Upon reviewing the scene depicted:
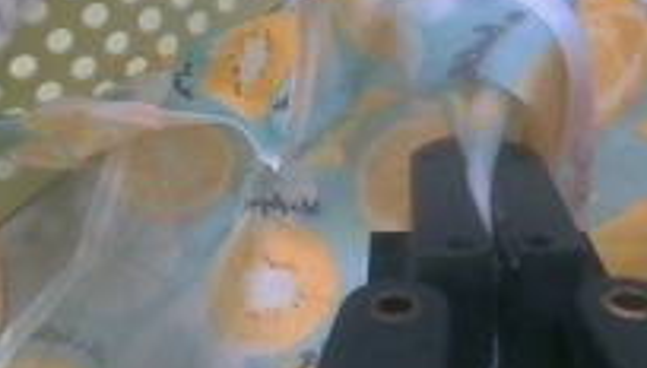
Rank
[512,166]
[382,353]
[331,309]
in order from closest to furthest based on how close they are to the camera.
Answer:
[382,353] < [512,166] < [331,309]

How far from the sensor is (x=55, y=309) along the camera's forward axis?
0.805 feet

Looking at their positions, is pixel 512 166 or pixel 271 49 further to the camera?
pixel 271 49

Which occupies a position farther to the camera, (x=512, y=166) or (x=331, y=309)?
(x=331, y=309)

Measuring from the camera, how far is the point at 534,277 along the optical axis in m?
0.076

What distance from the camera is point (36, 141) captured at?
247 mm

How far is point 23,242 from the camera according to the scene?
261 millimetres

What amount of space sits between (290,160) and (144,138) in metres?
0.052

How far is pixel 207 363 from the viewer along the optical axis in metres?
0.224

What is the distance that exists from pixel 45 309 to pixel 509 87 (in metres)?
0.194

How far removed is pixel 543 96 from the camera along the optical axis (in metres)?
0.107

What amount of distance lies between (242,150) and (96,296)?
0.226 feet

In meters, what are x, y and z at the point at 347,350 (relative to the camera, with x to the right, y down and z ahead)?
(0.002, 0.015, 0.065)

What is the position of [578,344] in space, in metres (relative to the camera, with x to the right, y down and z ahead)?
(0.026, 0.016, 0.068)

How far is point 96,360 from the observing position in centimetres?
23.6

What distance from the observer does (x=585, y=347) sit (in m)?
0.066

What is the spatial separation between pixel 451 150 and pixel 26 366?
0.184 meters

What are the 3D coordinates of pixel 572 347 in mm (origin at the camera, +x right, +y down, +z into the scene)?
(26, 17, 69)

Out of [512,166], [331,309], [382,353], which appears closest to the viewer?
[382,353]

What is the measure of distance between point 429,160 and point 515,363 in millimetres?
37

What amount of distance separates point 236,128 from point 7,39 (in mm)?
78

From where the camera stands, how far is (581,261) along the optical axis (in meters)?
0.076
